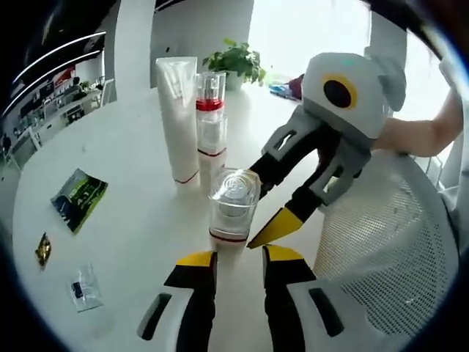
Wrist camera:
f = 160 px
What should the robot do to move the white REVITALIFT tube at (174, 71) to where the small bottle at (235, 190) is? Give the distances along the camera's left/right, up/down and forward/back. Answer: Right by 6.0 centimeters / down by 11.1 centimeters / back by 2.3 centimeters.
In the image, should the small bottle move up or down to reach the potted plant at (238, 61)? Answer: Up.
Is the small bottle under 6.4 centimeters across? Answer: Yes.
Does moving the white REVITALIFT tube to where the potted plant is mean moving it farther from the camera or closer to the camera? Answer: Farther.
